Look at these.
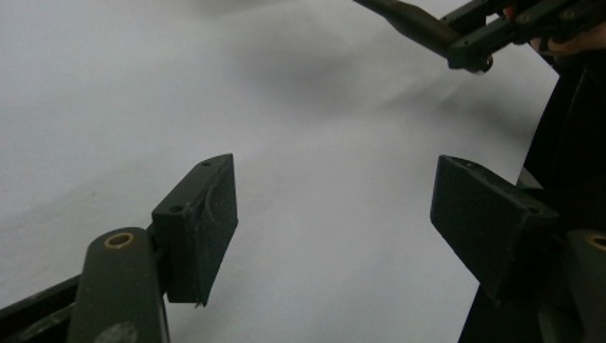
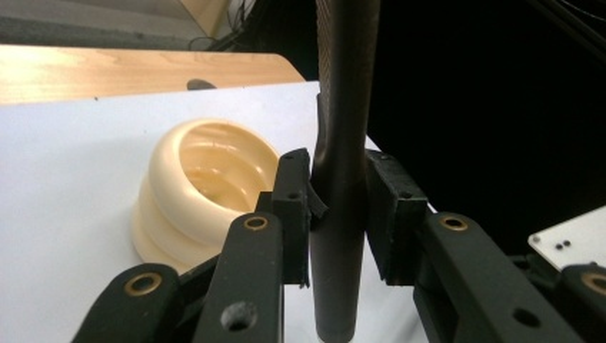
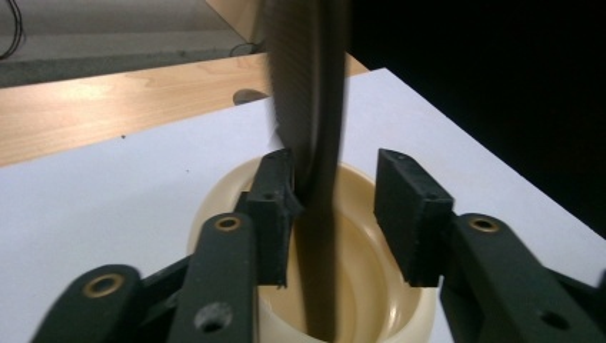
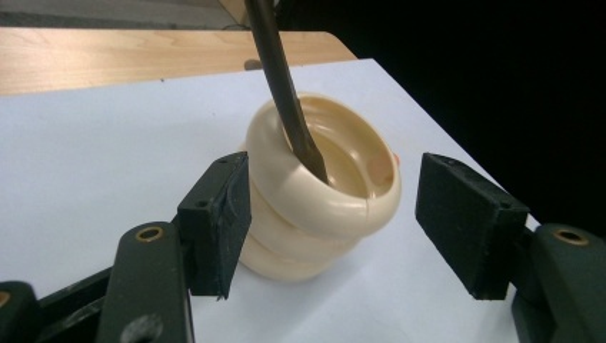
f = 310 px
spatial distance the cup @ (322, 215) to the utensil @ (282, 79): 0.072 meters
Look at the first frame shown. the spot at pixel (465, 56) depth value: 0.214 meters
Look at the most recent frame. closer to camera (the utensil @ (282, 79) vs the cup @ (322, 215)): the utensil
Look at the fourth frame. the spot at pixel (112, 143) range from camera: 0.226 meters
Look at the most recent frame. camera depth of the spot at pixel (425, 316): 0.264 meters
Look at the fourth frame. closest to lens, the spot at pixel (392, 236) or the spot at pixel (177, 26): the spot at pixel (392, 236)
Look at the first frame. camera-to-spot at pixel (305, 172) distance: 0.189 meters
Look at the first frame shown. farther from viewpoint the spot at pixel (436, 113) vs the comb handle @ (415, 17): the spot at pixel (436, 113)
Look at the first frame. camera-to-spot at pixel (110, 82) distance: 0.163 meters
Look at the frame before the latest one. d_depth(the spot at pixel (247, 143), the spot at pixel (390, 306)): 0.154 meters
